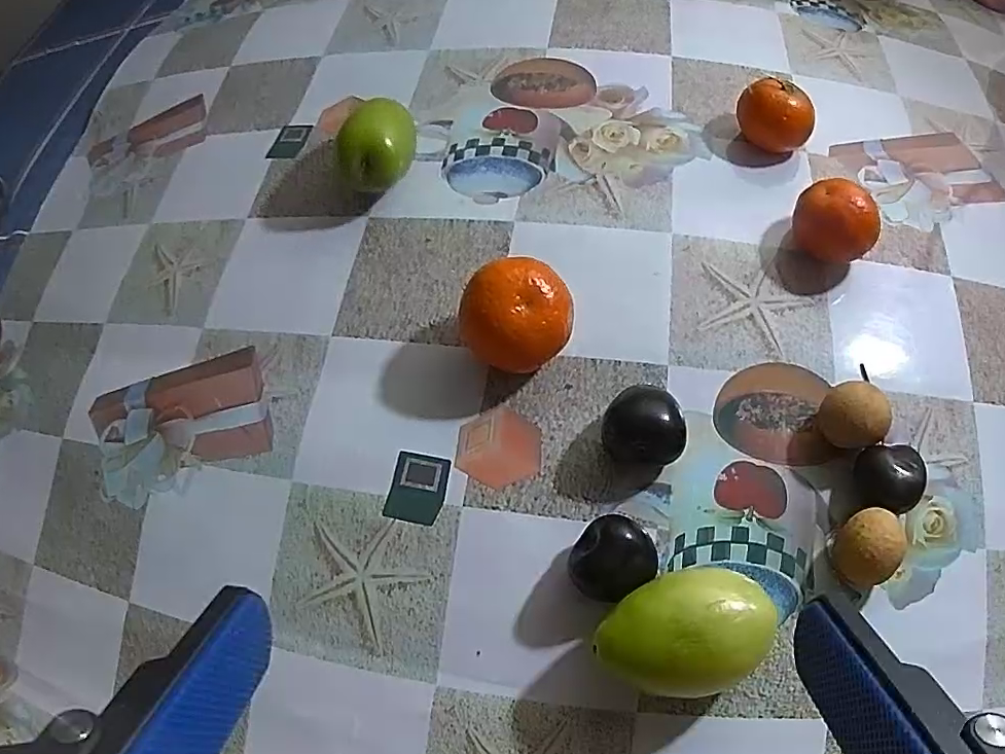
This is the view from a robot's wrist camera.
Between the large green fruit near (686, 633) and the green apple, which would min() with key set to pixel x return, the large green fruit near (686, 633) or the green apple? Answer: The green apple.
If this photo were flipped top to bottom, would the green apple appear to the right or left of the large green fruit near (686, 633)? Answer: Left.
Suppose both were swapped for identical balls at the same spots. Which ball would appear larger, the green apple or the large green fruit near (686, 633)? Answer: The large green fruit.
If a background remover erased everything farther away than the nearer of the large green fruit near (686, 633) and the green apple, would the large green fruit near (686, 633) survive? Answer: Yes.
